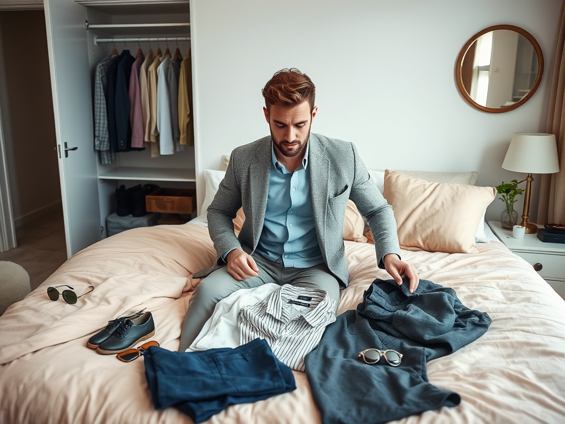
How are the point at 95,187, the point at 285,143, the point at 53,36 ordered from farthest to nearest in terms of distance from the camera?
the point at 95,187
the point at 53,36
the point at 285,143

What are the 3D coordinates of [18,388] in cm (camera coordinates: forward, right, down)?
(126, -71, 47)

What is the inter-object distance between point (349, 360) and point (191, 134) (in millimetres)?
2615

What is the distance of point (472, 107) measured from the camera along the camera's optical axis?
2.89 m

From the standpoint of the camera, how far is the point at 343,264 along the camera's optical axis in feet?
6.31

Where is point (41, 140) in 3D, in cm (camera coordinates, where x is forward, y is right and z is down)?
(481, -247, -73)

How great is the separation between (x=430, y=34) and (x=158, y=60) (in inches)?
76.6

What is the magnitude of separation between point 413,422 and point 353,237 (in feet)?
4.87

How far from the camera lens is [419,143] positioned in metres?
2.98

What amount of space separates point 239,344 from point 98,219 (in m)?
2.69

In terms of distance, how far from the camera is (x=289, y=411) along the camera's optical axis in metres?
1.13

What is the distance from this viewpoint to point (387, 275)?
6.35 feet

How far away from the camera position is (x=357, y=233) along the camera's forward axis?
2.54 m

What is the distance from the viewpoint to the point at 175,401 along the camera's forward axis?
112 centimetres

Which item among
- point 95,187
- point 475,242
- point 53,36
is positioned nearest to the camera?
point 475,242

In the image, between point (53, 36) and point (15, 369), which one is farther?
point (53, 36)

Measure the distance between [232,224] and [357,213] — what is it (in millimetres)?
866

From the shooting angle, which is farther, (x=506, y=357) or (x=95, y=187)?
(x=95, y=187)

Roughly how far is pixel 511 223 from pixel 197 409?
2.31 metres

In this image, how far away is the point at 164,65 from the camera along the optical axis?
11.3 feet

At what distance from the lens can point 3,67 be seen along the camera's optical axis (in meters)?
4.20

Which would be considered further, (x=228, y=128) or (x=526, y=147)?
(x=228, y=128)

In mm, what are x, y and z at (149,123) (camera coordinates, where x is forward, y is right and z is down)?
(3578, -1013, -676)
